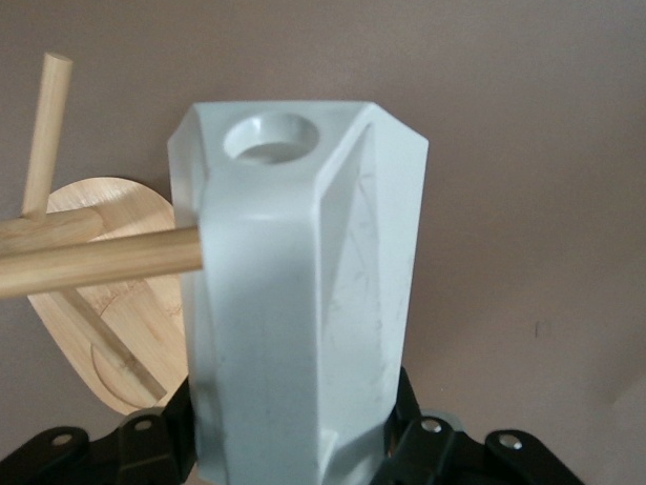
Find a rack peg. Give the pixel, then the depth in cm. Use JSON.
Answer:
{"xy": [88, 263], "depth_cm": 8.4}

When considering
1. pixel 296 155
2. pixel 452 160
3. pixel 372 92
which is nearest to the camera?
pixel 296 155

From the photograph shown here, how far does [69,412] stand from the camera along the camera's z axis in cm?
34.0

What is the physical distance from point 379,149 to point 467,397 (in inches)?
17.72

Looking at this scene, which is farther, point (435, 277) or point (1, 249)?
point (435, 277)

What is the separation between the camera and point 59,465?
9.8cm

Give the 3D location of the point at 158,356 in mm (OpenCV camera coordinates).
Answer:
(-143, 98, 350)

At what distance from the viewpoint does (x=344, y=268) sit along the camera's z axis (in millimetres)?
112

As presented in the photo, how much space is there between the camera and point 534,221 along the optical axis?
1.574 feet

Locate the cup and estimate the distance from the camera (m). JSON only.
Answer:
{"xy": [298, 303], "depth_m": 0.089}

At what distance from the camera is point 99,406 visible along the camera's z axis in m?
0.347

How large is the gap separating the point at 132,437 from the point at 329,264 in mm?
70

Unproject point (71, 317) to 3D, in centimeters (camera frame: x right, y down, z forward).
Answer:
(-11.7, 3.5, 18.7)

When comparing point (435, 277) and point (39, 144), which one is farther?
point (435, 277)

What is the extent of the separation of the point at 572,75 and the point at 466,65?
5.92 inches

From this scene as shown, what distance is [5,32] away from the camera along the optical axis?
299 millimetres

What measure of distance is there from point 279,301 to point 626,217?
0.603 meters

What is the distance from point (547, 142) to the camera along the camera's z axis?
18.64 inches

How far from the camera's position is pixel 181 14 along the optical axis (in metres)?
0.335
